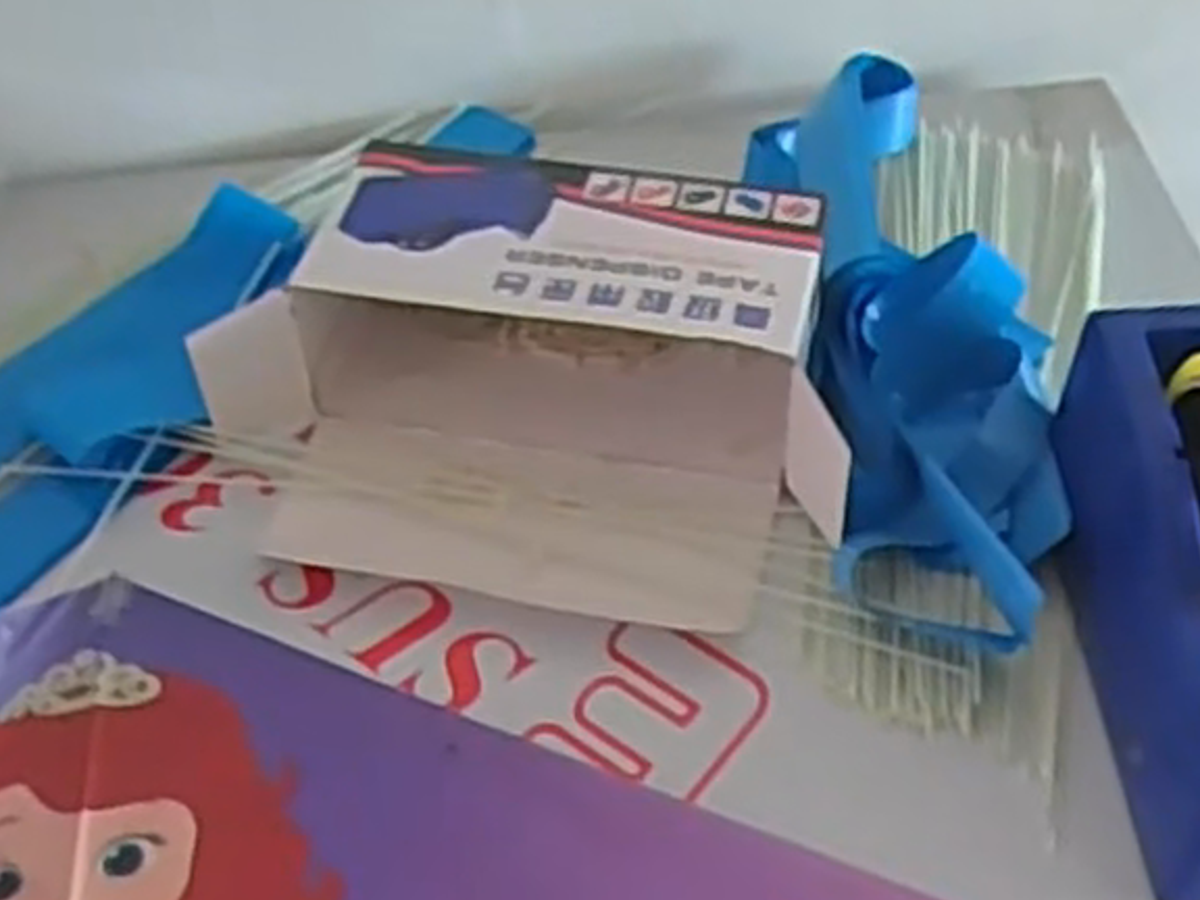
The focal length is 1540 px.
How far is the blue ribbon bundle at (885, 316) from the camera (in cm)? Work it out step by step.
Edges: (862, 53), (997, 651)
Actual size ≈ 27.0 cm
Size in the image = √((997 - 862)² + (651 - 53)²) = 613 px
Depth = focal length · actual size / size in the image = 1540 · 27.0 / 613 = 67.8 cm
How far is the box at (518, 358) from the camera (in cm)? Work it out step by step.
Edges: (206, 404), (821, 404)
Actual size ≈ 26.0 cm
Size in the image = 821 - 206 = 615 px
Depth = focal length · actual size / size in the image = 1540 · 26.0 / 615 = 65.1 cm
